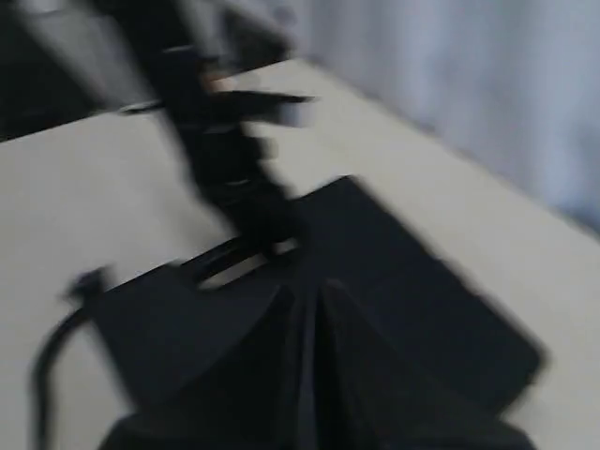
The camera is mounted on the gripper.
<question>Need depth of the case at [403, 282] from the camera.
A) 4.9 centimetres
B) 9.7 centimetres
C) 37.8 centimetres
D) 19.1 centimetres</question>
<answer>C</answer>
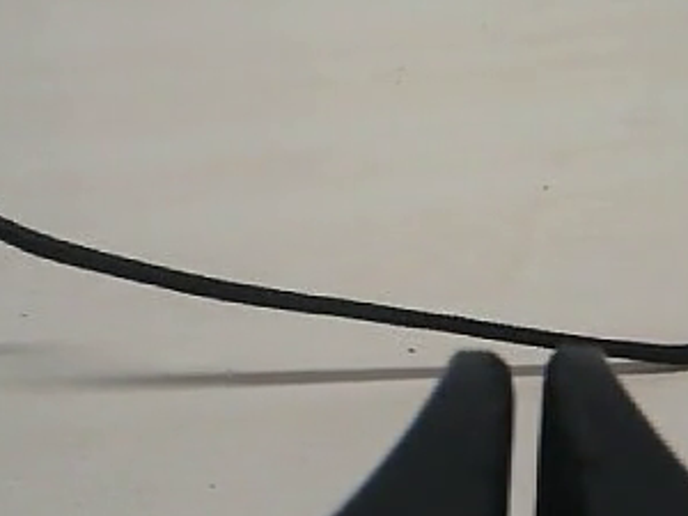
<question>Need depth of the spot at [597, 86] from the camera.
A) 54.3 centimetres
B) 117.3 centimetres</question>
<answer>A</answer>
